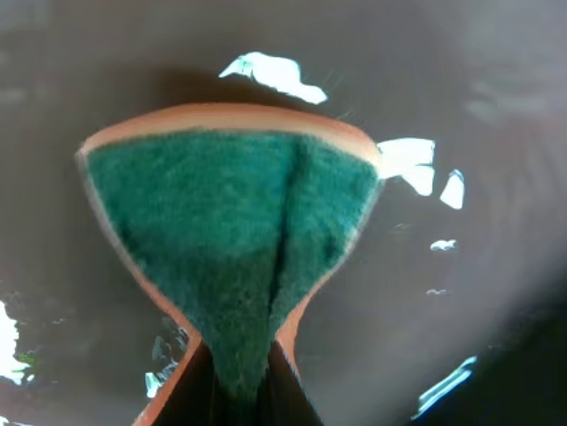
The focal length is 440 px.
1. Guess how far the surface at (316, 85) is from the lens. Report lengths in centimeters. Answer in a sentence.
I'd say 11.1 centimeters.
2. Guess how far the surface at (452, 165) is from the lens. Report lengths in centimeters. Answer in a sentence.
I'd say 12.3 centimeters.
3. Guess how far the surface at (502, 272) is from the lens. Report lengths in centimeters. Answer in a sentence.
I'd say 13.5 centimeters.
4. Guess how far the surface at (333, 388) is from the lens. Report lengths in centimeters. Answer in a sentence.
I'd say 13.6 centimeters.
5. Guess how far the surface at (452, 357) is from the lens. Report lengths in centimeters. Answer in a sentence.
I'd say 14.0 centimeters.
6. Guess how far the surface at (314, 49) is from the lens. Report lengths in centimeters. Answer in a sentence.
I'd say 10.9 centimeters.
